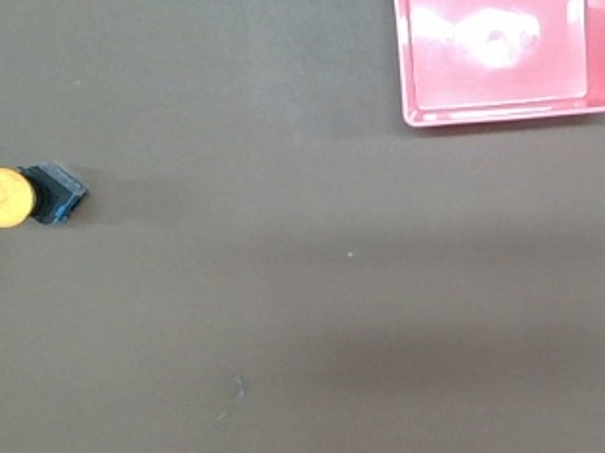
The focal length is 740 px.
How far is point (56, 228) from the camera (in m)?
0.565
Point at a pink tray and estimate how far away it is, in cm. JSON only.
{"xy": [510, 29], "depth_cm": 53.5}
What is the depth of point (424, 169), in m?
0.555
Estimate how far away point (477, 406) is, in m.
0.589
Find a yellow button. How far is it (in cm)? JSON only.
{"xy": [4, 197], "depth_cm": 48.0}
